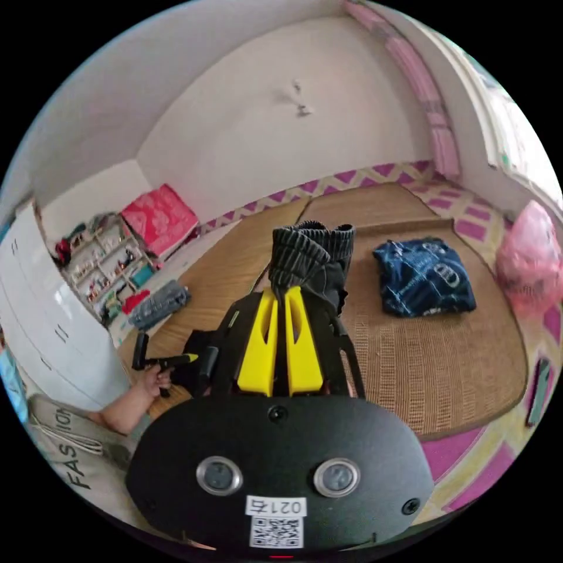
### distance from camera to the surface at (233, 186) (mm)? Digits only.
1889

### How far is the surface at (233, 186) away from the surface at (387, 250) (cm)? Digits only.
207.6

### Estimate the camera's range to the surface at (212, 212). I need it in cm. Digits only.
226.4

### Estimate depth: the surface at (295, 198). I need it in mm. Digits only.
1755

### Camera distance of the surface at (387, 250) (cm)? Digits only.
50.8

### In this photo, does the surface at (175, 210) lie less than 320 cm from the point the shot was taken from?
Yes.

